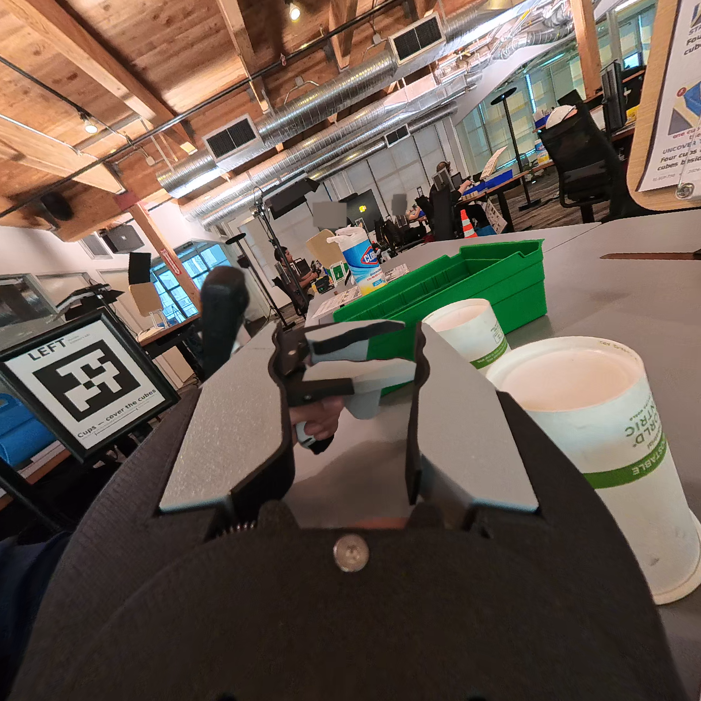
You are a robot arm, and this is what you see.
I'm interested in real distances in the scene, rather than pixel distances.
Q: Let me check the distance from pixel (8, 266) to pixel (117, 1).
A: 3.14 m
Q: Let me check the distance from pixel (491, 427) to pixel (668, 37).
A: 0.44 m
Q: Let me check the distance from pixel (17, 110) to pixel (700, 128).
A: 4.86 m
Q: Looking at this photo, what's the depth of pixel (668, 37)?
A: 0.27 m
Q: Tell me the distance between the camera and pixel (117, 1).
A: 2.40 m
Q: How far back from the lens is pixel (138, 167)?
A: 4.23 m
